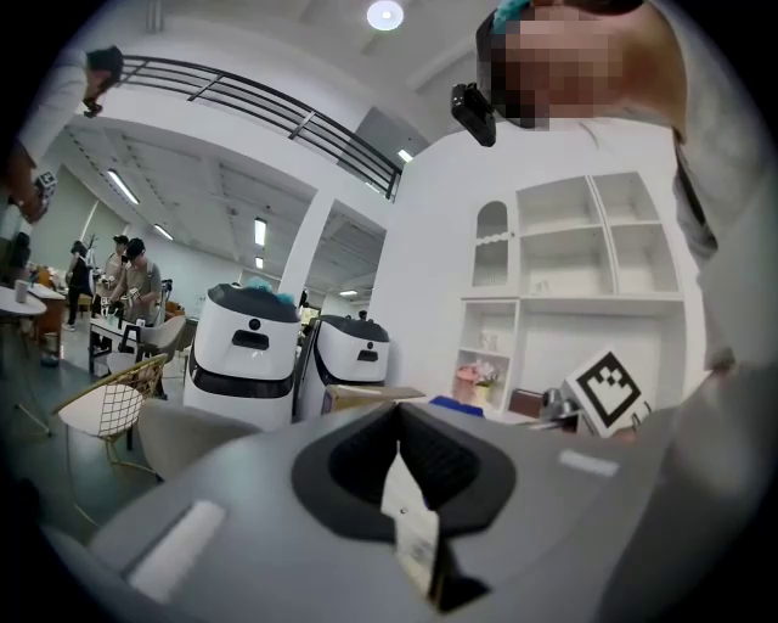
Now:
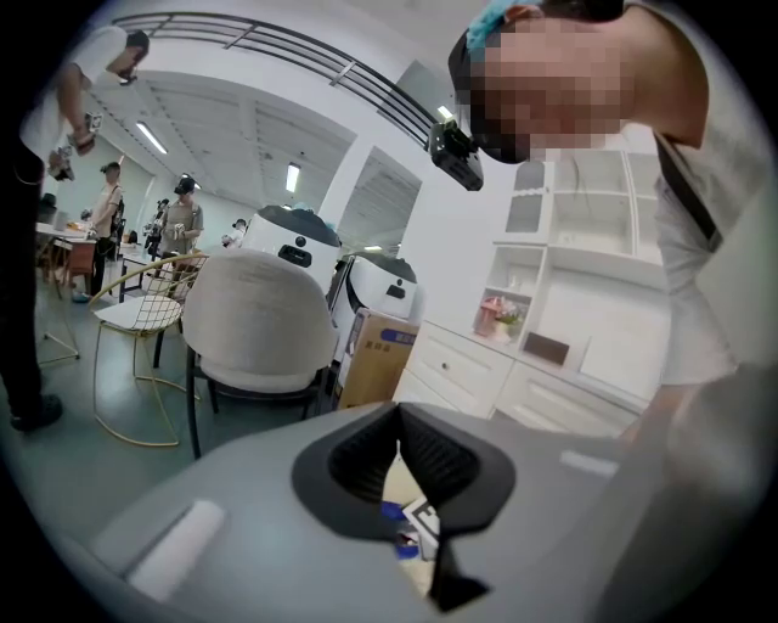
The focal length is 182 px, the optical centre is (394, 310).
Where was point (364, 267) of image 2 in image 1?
[330, 334]
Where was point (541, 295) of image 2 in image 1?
[519, 349]
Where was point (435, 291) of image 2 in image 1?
[410, 346]
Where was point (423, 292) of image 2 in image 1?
[398, 350]
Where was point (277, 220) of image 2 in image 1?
[228, 304]
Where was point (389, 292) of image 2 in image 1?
[360, 357]
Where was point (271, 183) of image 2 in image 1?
[241, 236]
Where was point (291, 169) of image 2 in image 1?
[257, 224]
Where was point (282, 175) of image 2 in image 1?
[250, 229]
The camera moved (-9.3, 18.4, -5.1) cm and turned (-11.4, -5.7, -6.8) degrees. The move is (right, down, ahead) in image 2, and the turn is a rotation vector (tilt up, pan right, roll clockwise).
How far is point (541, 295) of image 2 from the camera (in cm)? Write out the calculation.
Match in image 1: (519, 349)
Lens distortion: too large to triangulate
Estimated depth ≈ 75.9 cm
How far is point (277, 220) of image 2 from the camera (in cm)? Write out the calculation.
Match in image 1: (228, 304)
Lens distortion: too large to triangulate
Estimated depth ≈ 72.9 cm
